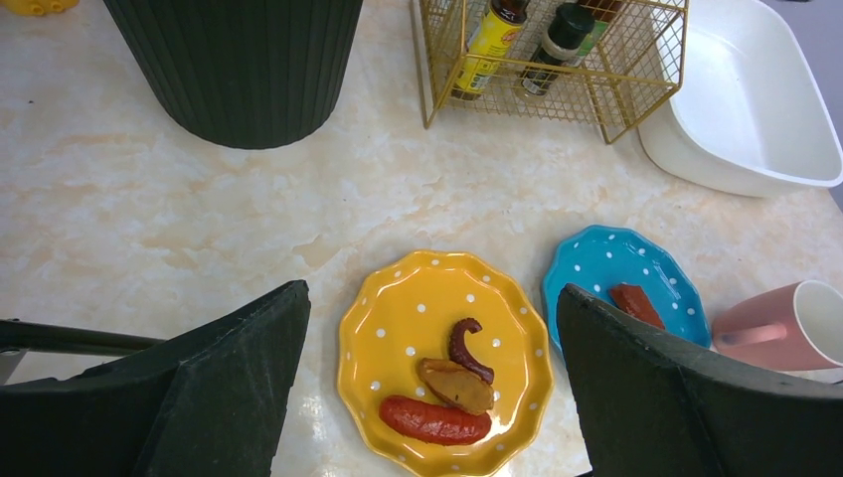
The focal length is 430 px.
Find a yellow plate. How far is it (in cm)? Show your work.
Location: (434, 288)
Endpoints: (340, 363), (549, 363)
Size in the image = 549 − 340 = 209 px
True size ≈ 18.9 cm
Depth = focal length × true size ÷ size in the image = 430 × 18.9 ÷ 209 = 38.9 cm
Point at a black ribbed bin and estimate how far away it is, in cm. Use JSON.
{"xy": [241, 59], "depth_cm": 30.8}
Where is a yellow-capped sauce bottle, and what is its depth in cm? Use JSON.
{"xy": [493, 37], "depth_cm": 39.7}
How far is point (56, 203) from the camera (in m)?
0.354
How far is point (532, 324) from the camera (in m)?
0.408
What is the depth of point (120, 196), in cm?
37.0
